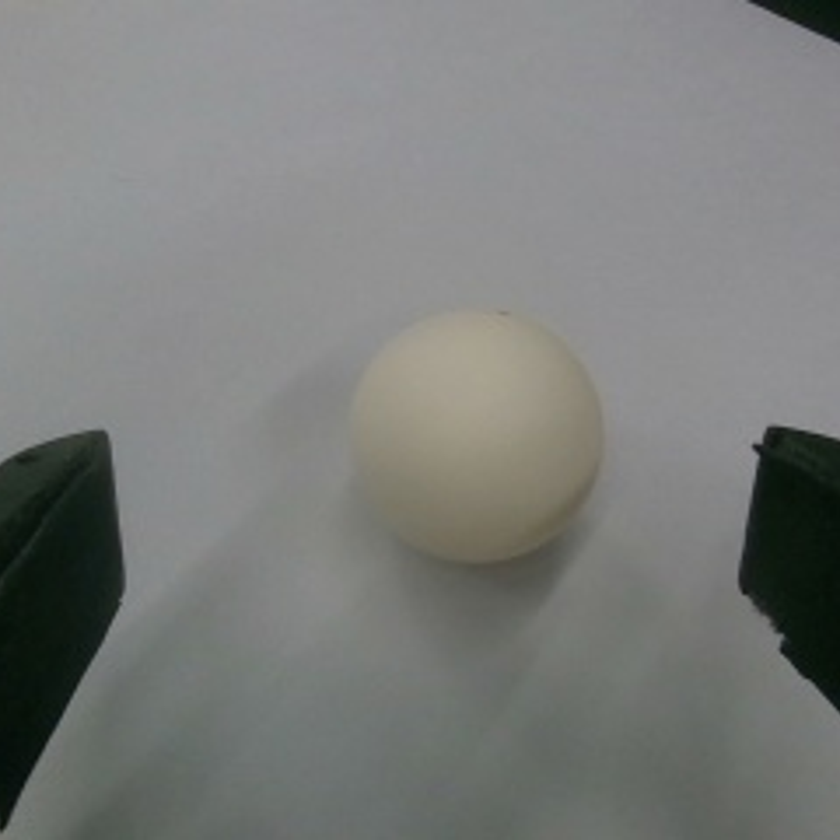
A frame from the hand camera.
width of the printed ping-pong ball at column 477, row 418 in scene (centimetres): 3.6
